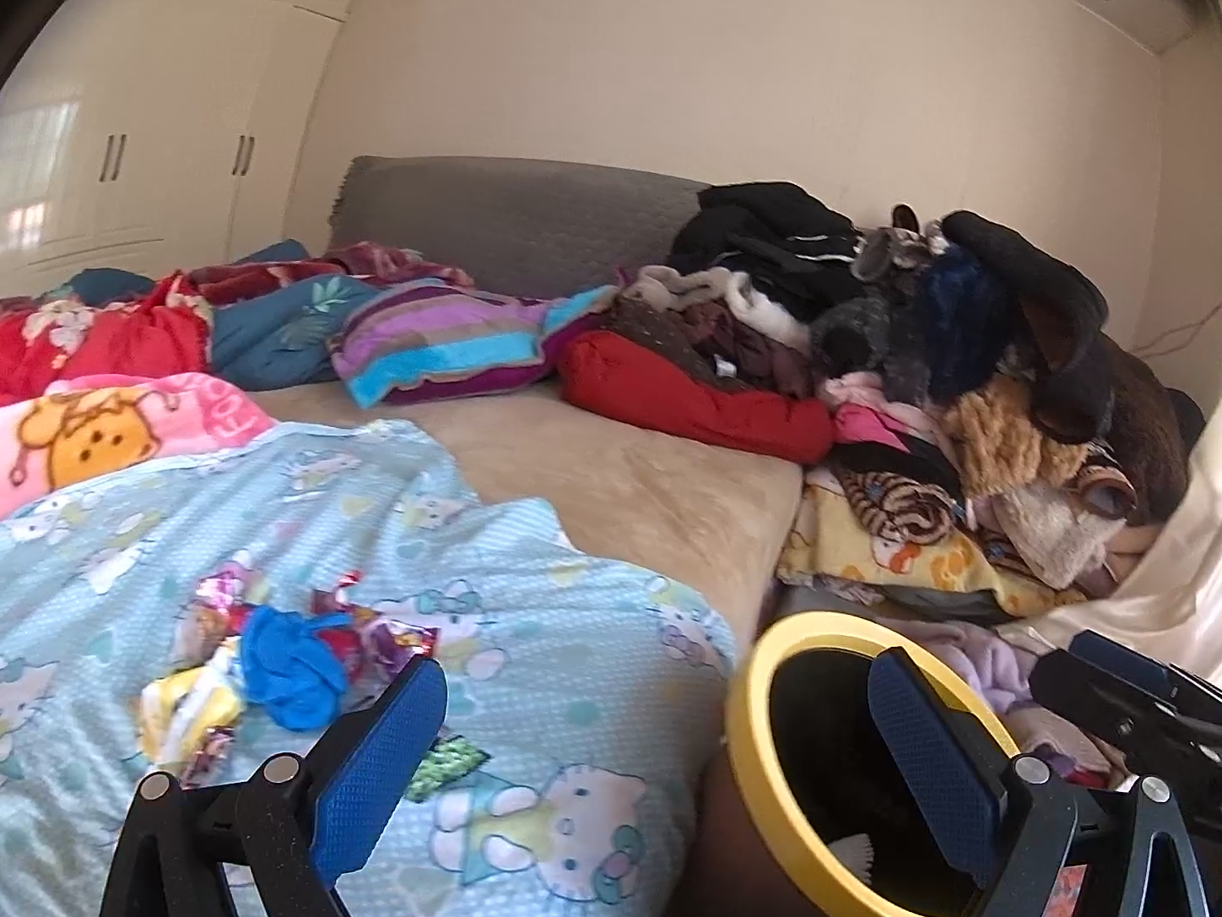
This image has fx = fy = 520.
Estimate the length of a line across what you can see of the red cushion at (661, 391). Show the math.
Real size: about 53.9 cm
Opposite edges: (558, 358), (830, 446)
Size in pixels = sqrt((830 - 558)^2 + (446 - 358)^2) = 286 px
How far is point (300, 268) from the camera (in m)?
1.020
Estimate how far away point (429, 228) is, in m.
1.581
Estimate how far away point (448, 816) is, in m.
0.209
